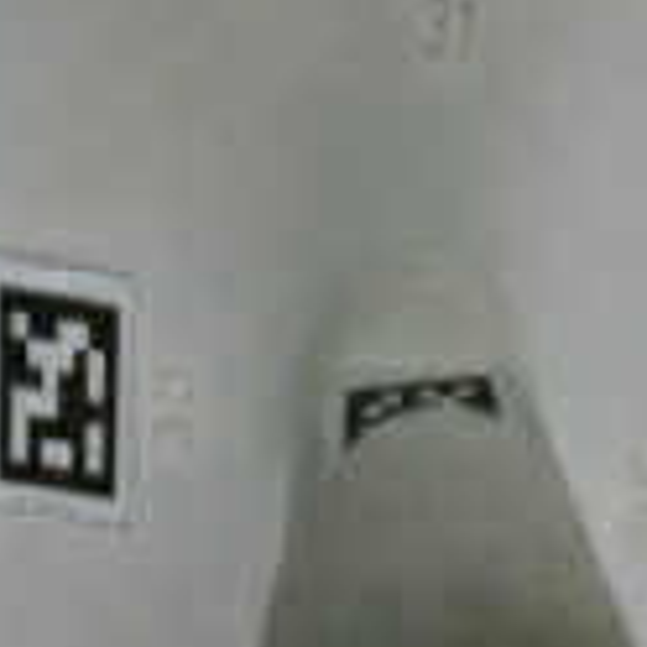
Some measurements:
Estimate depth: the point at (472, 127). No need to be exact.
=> Approximately 5 inches.
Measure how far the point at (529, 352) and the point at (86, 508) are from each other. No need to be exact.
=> Approximately 3 inches.
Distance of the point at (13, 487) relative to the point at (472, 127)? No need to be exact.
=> Approximately 3 inches.
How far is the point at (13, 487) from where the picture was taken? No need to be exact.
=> Approximately 6 inches.
